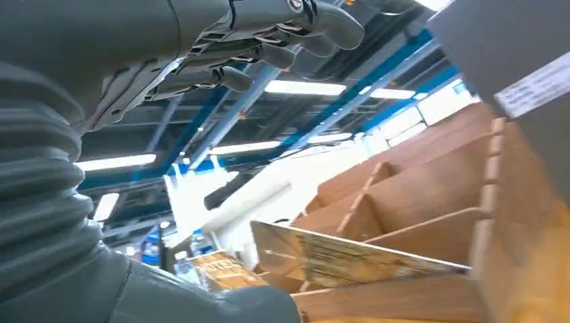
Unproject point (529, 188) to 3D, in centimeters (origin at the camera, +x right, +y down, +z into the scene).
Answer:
(12.2, 1.1, 14.7)

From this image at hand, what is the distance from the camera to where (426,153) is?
9.05 inches

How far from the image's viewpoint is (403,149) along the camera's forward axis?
9.62 inches

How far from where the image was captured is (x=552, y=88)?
0.788ft

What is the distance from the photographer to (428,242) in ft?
0.437

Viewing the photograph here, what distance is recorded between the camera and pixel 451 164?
0.185 metres

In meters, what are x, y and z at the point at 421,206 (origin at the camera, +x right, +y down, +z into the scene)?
(0.091, 0.028, 0.202)

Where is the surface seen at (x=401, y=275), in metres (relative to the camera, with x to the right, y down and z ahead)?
(0.043, 0.043, 0.114)

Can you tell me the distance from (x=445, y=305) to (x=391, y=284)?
21 mm

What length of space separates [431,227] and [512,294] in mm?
37

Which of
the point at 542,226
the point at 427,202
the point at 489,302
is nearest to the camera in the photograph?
the point at 489,302

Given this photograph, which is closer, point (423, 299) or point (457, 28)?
point (423, 299)

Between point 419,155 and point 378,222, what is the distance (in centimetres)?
6.4

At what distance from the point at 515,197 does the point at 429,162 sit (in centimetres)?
6.6

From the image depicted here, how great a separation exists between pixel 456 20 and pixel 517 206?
0.200m

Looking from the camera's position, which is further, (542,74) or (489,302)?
(542,74)

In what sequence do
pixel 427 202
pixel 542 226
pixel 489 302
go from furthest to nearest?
pixel 427 202, pixel 542 226, pixel 489 302

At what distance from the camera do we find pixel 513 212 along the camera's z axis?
0.125 metres

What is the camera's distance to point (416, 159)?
23.7cm

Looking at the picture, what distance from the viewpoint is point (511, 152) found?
5.90 inches

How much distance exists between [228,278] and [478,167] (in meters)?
0.174

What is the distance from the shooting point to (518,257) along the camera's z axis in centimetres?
11.4

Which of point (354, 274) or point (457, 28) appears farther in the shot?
point (457, 28)
